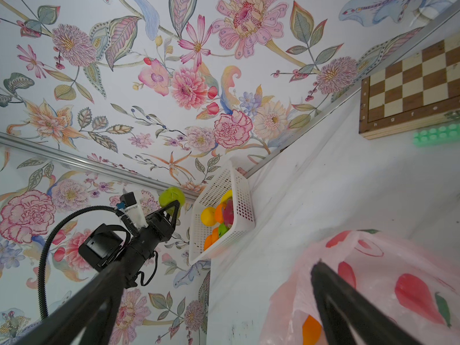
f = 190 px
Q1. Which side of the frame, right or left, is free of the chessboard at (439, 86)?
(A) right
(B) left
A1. B

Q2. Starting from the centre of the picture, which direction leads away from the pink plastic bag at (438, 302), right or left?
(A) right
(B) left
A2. B

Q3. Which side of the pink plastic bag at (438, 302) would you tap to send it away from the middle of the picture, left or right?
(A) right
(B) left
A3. B

